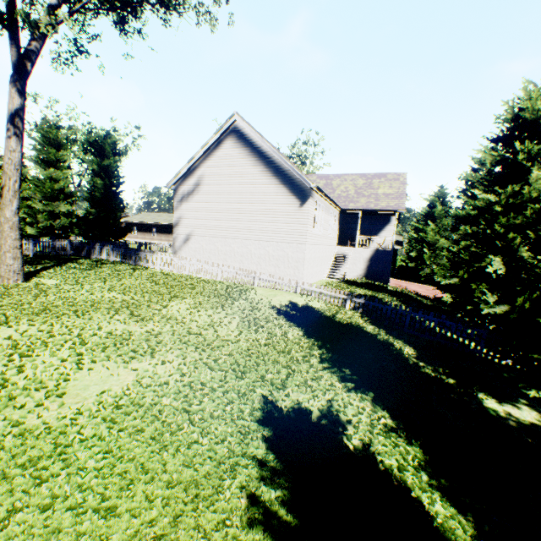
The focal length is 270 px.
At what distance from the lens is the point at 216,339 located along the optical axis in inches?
305

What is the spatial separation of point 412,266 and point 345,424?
34303mm

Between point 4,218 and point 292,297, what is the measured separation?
12.6m

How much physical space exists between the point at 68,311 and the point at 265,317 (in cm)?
621

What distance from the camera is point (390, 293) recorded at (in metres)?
16.7

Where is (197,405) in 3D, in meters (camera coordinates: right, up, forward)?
(-1.34, -2.46, 4.94)

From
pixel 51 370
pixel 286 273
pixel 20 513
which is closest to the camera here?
pixel 20 513

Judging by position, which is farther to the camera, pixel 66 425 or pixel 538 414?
pixel 538 414

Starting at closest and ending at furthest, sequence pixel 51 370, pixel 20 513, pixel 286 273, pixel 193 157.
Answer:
pixel 20 513 → pixel 51 370 → pixel 286 273 → pixel 193 157

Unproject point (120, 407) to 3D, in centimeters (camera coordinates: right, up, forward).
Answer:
(-251, -228, 452)

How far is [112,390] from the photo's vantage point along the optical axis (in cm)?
489

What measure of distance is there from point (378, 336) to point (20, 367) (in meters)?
10.3

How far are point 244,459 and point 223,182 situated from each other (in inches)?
662

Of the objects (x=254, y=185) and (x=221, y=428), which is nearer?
(x=221, y=428)

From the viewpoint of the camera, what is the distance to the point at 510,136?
11.7 m

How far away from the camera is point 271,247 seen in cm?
1708

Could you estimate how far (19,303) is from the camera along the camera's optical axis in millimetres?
8766

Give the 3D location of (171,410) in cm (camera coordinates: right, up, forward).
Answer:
(-171, -241, 467)

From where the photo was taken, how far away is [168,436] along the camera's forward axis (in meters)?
4.08

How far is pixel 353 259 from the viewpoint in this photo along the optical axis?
24797mm

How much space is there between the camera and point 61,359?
5.67 meters

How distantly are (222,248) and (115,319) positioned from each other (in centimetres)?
1088

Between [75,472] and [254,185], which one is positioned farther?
[254,185]
